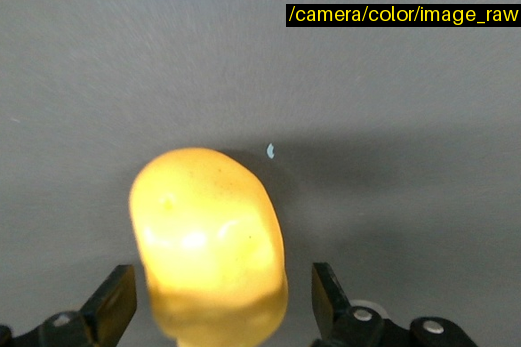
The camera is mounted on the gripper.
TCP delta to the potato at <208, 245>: left 0.004 m, up 0.034 m and back 0.035 m
